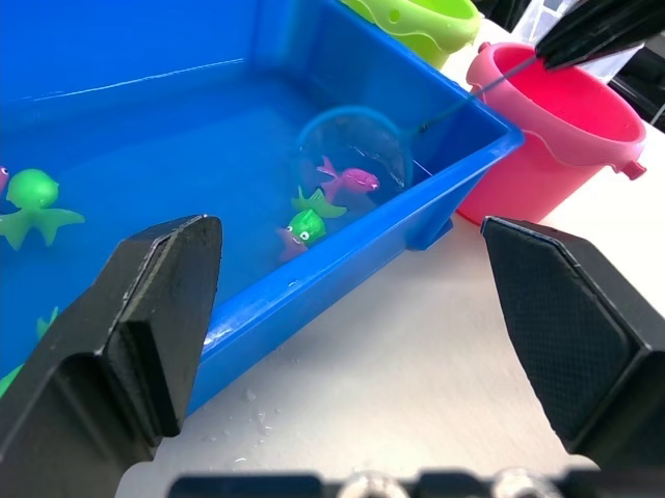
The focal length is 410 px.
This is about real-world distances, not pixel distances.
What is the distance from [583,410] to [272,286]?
0.084m

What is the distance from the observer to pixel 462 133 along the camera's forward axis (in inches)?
9.68

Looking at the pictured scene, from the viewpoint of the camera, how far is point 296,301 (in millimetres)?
158

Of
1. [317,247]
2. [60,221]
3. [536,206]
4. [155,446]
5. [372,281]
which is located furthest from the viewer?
[536,206]

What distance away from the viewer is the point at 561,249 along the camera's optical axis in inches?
2.77

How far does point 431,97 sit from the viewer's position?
253mm

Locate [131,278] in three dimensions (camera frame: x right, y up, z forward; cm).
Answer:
(-3.0, -0.5, 6.2)

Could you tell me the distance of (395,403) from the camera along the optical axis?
0.627 feet

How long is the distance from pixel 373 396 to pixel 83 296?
155mm

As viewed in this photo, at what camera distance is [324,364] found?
7.52 inches

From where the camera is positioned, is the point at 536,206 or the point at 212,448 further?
the point at 536,206

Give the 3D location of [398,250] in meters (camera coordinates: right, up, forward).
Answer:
(0.041, -0.003, 0.236)

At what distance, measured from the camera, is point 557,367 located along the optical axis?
0.229 ft

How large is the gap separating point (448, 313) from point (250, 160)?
149 millimetres

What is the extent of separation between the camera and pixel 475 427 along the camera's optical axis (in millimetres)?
196

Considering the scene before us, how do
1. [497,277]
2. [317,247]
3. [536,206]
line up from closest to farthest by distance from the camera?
[497,277] < [317,247] < [536,206]

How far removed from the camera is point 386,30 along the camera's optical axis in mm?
262

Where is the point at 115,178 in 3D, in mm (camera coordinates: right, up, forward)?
(-106, 33, 203)

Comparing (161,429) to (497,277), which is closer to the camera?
(161,429)

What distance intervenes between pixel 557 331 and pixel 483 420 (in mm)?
154

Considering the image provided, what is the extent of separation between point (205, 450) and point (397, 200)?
124 mm

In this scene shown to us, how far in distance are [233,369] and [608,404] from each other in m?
0.131

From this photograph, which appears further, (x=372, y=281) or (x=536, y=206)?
(x=536, y=206)
